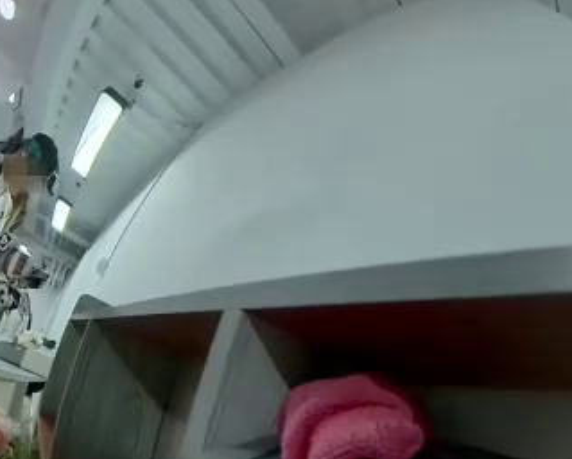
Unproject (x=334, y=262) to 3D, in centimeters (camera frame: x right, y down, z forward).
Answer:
(5.0, 3.4, 27.9)

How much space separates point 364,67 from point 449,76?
0.324 metres

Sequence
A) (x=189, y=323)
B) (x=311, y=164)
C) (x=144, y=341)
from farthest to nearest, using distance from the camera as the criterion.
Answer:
1. (x=311, y=164)
2. (x=144, y=341)
3. (x=189, y=323)

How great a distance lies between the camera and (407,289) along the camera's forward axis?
6.2 centimetres

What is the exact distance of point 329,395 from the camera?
7.7cm

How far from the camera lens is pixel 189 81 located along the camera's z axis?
6.260 feet

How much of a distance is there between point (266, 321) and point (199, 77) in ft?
7.100

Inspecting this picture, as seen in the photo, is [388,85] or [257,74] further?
[257,74]

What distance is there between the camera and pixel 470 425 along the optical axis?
107 millimetres

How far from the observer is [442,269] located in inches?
2.31

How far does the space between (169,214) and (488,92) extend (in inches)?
36.54

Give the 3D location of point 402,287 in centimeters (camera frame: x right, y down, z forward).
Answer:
(2.9, 1.4, 6.3)

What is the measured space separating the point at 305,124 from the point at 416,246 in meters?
0.468

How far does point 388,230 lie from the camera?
0.853 ft

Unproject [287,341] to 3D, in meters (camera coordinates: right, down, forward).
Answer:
(0.000, 0.046, 0.107)

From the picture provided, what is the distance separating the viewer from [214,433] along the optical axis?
0.075 meters

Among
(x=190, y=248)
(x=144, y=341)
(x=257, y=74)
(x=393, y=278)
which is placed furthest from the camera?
(x=257, y=74)

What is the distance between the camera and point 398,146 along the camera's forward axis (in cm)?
34.3

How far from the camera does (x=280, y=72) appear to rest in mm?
1431

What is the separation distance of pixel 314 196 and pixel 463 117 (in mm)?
225

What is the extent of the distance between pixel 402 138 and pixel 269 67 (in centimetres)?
165.7

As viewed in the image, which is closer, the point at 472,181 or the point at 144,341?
the point at 472,181

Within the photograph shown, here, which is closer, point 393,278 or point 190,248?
point 393,278
